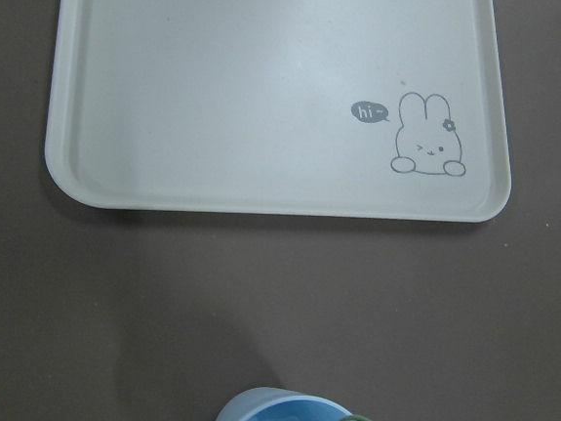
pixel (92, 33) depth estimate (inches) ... 11.3
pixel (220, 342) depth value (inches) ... 10.5
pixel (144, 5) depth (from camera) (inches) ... 11.8
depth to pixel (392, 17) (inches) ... 13.6
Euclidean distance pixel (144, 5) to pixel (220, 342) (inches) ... 8.7
